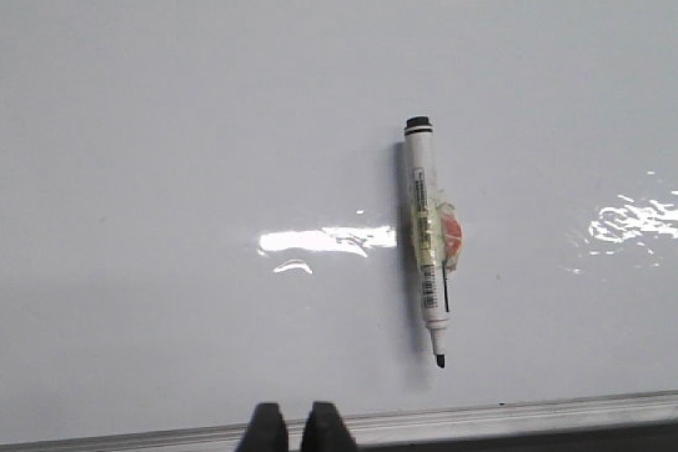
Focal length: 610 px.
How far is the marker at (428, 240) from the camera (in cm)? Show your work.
Real size ≈ 13.8 cm
Edges: (417, 118), (441, 368)
Size in the image = sqrt((441 - 417)^2 + (368 - 118)^2) = 251 px
Distance from the camera = focal length * real size / size in the image = 610 * 13.8 / 251 = 33.5 cm
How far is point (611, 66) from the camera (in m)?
0.371
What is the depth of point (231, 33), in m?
0.346
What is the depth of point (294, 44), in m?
0.350
